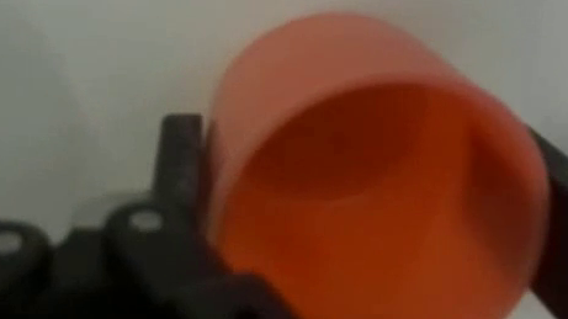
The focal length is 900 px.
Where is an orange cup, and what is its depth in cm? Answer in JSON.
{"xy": [377, 206], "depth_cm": 17.8}
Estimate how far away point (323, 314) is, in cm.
16.5
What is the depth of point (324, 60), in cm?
15.1
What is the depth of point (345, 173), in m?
0.180
